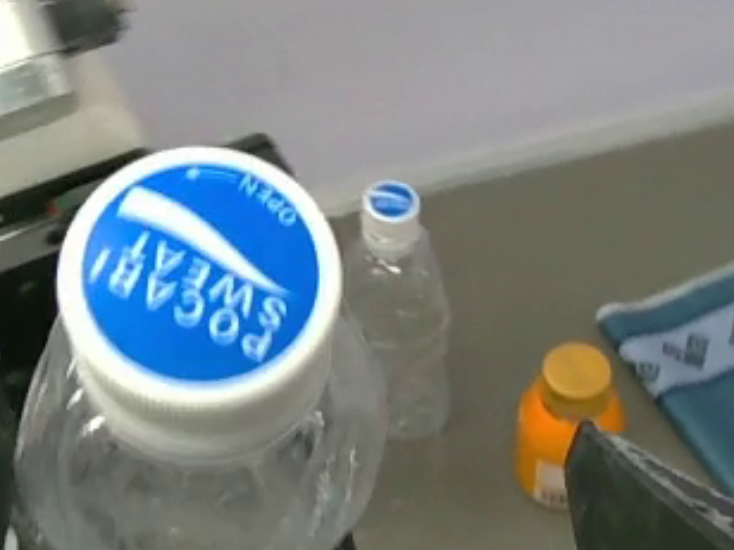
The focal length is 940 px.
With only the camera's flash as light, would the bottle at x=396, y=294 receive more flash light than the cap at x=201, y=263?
no
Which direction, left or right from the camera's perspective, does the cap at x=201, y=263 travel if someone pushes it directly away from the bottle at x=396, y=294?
left
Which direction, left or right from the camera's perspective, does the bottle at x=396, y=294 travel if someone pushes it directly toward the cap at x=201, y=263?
left
